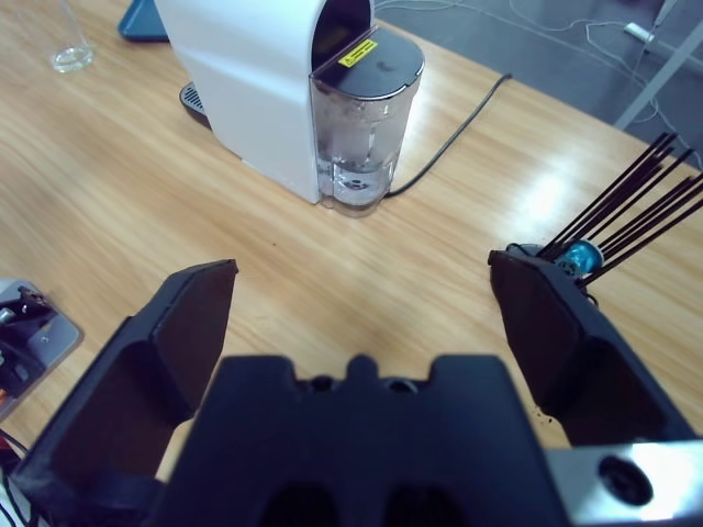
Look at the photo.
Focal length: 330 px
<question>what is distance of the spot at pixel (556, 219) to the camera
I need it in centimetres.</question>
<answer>43.1 cm</answer>
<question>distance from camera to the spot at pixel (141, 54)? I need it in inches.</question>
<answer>20.8 in</answer>
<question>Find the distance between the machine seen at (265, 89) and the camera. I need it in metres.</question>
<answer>0.303 m</answer>
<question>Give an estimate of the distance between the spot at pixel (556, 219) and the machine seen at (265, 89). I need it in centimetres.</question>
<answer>38.3 cm</answer>
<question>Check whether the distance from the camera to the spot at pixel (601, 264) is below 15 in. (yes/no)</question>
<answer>Yes</answer>
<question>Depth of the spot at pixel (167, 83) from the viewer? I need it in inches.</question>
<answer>19.7 in</answer>
